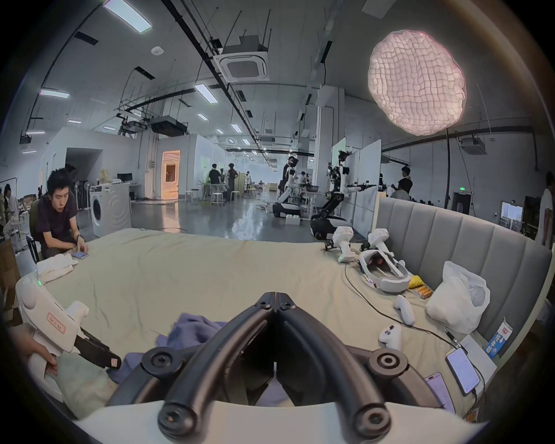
**Distance of the spot at (x=292, y=269) from camera < 1 m?**
yes

**For this image, determine the depth of the spot at (x=203, y=148).**
roughly 6.37 m

**Based on this photo, what's the distance between the spot at (x=203, y=148) and the spot at (x=383, y=307)?**
roughly 7.86 m

**Compared with the spot at (x=223, y=110), is the spot at (x=383, y=307) closer to the camera?**
yes

**What's the camera depth reading for the spot at (x=301, y=205)?**
roughly 4.64 m

